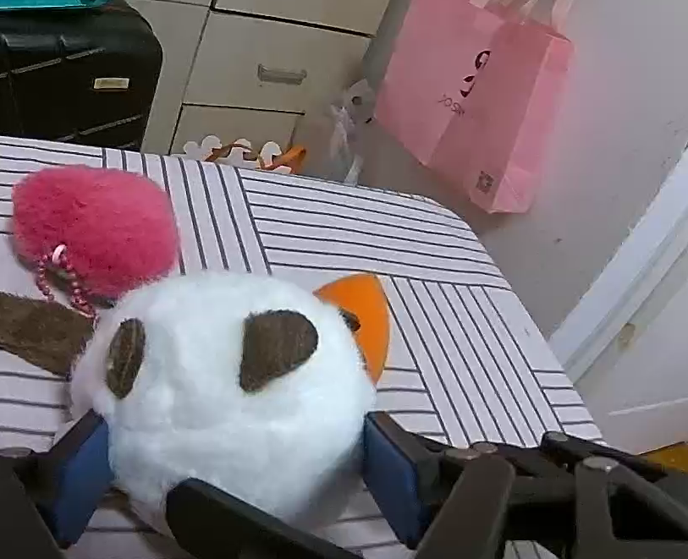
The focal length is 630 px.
**Question:** The spot at (375, 50) and the spot at (421, 485): which is further from the camera?
**Answer:** spot at (375, 50)

**Question:** From the viewpoint of this shot, is the spot at (327, 95) under 730 mm away?
**Answer:** no

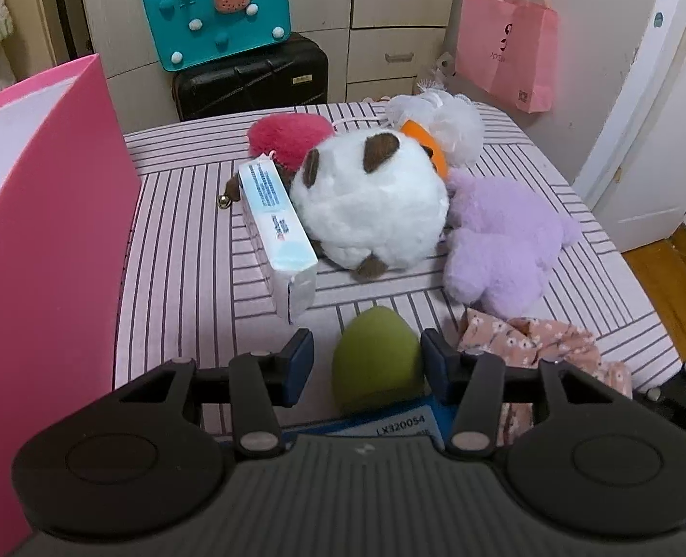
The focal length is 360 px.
**Question:** The spot at (522, 43) and the spot at (212, 424): which is further from the camera?
**Answer:** spot at (522, 43)

**Question:** From the viewpoint of this shot, is the spot at (273, 58) under 400 mm away?
**Answer:** no

